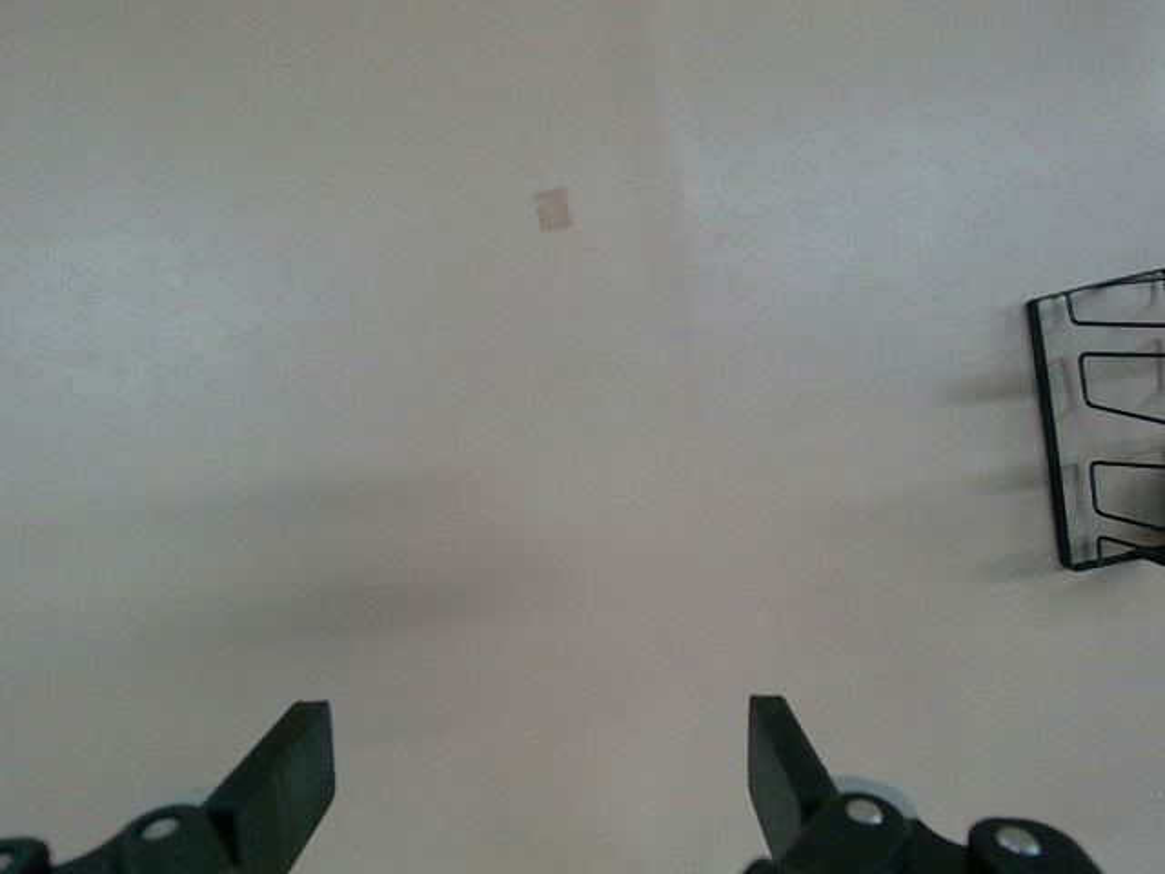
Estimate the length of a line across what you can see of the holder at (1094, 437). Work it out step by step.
Actual size ≈ 23.2 cm
Edges: (1094, 284), (1094, 569)
Size in the image = 569 - 284 = 285 px
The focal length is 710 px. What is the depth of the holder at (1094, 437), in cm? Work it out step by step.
Depth = focal length × actual size / size in the image = 710 × 23.2 / 285 = 57.8 cm
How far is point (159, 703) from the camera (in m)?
0.598
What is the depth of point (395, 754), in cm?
60.8
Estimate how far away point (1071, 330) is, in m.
0.554
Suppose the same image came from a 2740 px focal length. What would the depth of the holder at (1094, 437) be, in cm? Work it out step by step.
Depth = focal length × actual size / size in the image = 2740 × 23.2 / 285 = 223.0 cm
